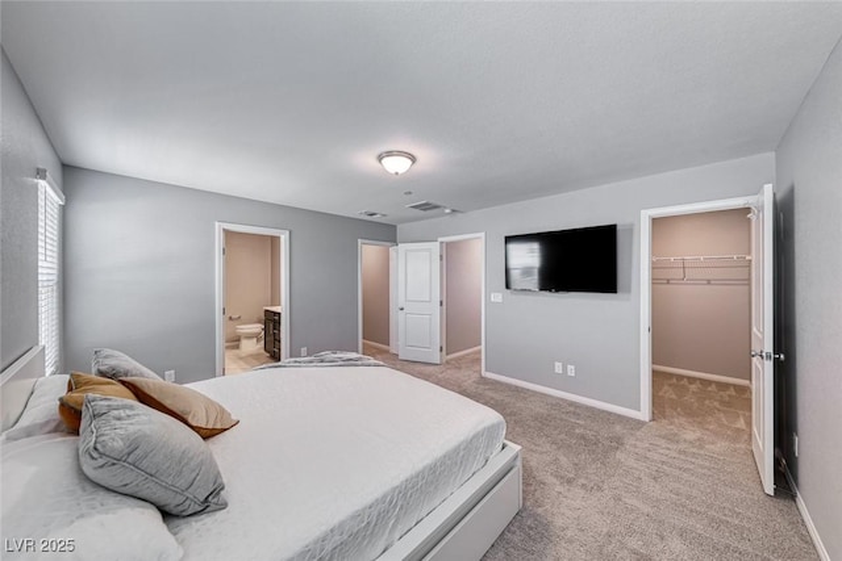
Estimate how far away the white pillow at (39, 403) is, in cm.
124.2
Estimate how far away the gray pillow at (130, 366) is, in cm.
159.5
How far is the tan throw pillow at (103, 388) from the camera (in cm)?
124.0
